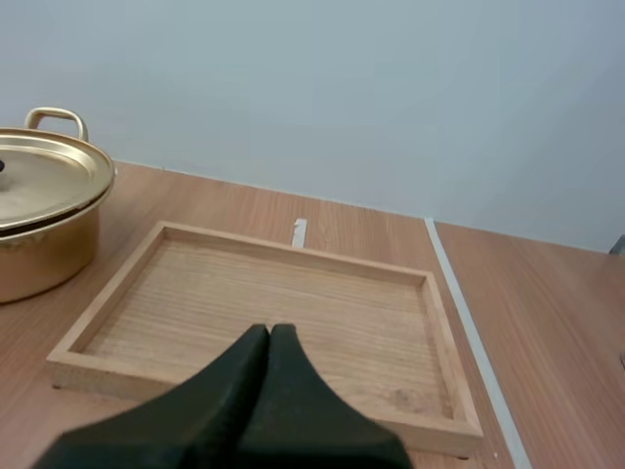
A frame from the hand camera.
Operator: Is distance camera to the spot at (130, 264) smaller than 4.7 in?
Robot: no
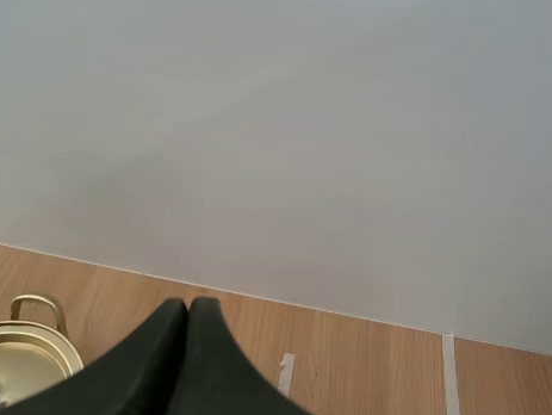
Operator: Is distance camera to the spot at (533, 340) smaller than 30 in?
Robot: yes
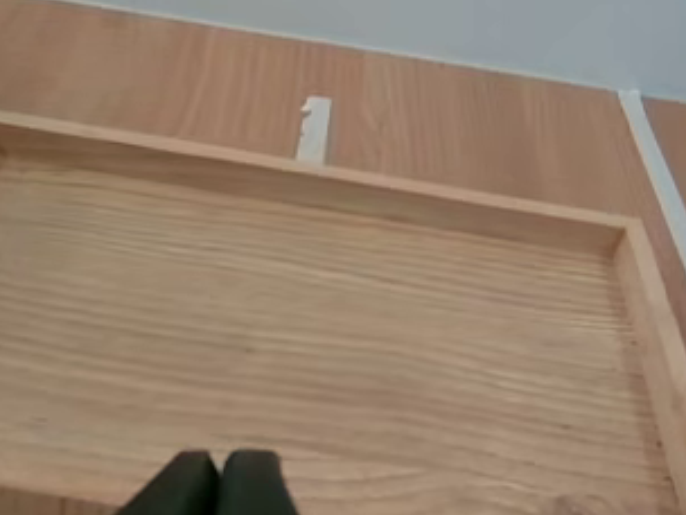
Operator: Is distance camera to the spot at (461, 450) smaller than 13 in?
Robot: yes
